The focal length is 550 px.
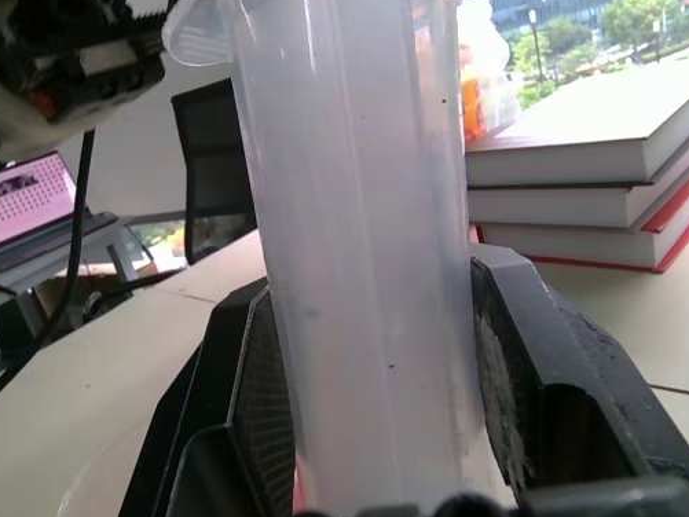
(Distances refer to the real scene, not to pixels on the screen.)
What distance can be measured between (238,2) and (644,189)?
1.240 feet

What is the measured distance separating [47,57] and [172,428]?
0.140m

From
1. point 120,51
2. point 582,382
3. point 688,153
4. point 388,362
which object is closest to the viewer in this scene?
point 582,382

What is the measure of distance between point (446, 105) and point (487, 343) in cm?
3.7

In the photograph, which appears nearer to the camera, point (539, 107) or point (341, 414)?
point (341, 414)

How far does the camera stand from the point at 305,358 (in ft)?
0.287

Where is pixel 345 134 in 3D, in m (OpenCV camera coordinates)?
(0.000, -0.018, 0.078)

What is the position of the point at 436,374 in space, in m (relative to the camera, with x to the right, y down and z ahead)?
(0.015, 0.018, 0.086)

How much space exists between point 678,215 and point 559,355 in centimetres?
40.9

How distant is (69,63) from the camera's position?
0.164 metres

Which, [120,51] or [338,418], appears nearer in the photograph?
[338,418]

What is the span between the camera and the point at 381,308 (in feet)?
0.269

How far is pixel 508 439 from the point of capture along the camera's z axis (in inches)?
3.01

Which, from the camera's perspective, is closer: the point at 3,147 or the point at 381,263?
the point at 381,263

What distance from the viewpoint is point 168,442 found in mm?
62

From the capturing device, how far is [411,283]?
8.2 cm

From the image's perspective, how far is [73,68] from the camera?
0.166 m

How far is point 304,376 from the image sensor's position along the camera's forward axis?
89 millimetres

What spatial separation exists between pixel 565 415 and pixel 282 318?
4.5cm

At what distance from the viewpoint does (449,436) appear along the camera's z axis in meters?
0.089

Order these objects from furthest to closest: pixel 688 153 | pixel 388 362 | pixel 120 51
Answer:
pixel 688 153 → pixel 120 51 → pixel 388 362

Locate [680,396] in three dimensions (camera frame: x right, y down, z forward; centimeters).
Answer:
(17.9, 7.4, 29.1)

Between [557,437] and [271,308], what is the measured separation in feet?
0.168
